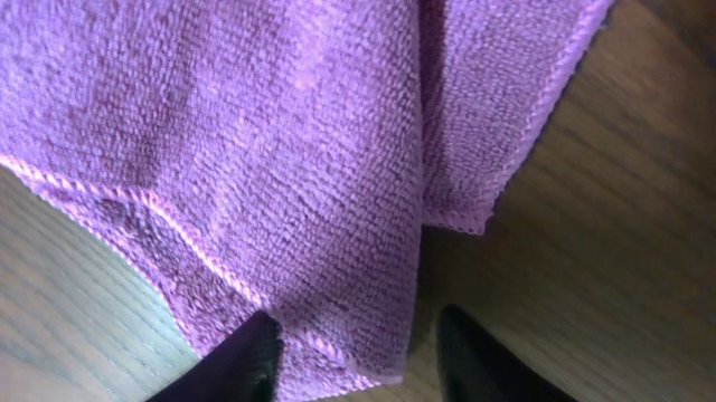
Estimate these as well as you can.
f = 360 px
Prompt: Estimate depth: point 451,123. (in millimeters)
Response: Depth: 84 millimeters.

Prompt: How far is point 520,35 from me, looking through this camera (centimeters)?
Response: The camera is 8.0 centimeters from point 520,35.

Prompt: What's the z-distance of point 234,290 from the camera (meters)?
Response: Looks like 0.096 meters.

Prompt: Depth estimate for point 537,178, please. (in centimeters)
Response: Around 8.9 centimeters.

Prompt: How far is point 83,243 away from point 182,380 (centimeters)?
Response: Just about 8.8 centimeters.

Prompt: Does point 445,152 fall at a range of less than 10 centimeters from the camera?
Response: yes

